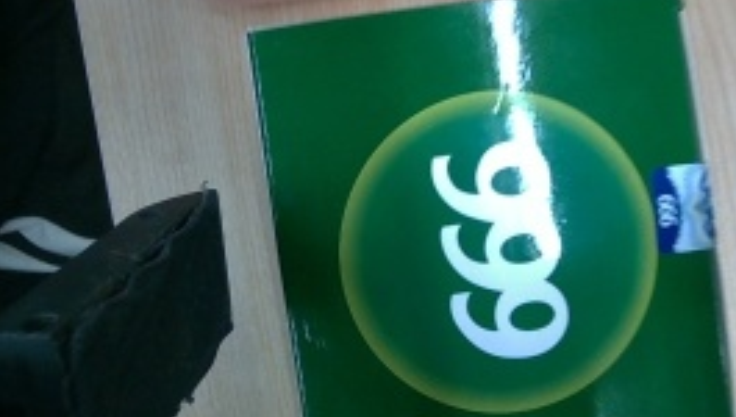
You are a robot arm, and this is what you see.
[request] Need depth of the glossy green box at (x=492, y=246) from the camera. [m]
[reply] 0.101
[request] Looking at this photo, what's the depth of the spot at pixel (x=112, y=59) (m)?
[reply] 0.177
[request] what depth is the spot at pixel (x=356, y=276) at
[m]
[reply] 0.103
